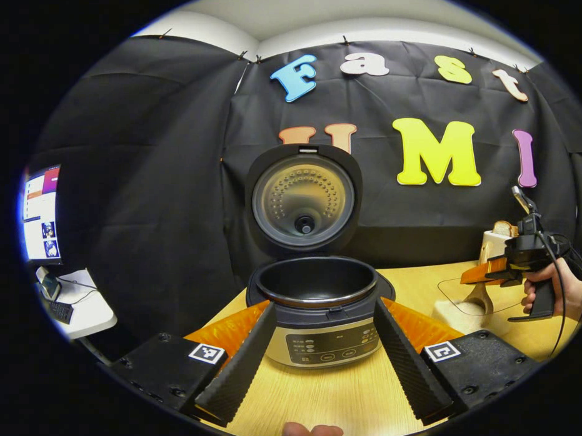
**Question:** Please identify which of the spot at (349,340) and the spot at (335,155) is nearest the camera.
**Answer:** The spot at (349,340)

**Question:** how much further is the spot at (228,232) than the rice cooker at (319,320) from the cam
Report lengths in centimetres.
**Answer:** Approximately 67.4 cm

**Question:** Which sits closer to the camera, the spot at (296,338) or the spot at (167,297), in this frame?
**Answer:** The spot at (296,338)

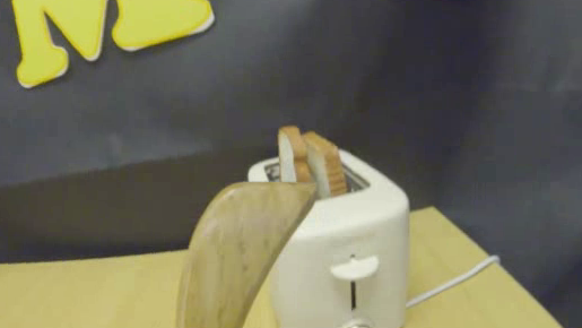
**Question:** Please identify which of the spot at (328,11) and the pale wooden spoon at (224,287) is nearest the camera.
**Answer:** The pale wooden spoon at (224,287)

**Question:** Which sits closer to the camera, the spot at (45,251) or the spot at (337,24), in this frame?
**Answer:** The spot at (337,24)

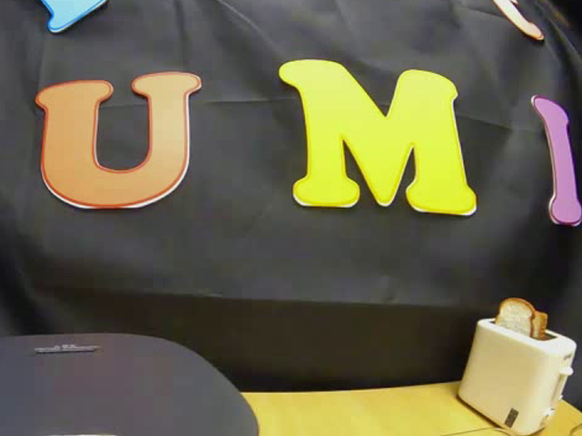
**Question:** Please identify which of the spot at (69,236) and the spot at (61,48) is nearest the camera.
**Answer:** The spot at (69,236)

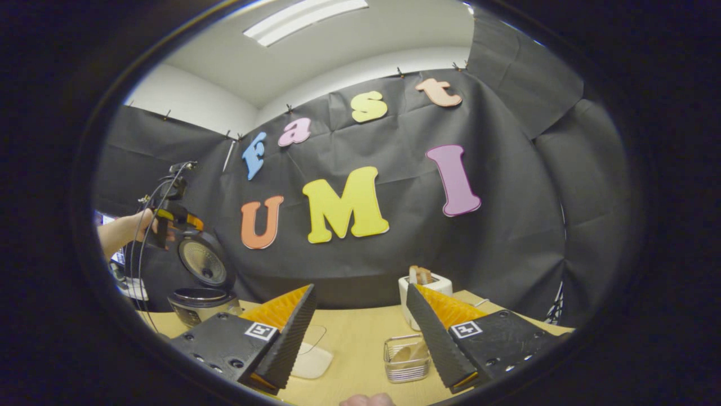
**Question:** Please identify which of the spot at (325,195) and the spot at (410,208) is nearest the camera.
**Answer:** The spot at (410,208)

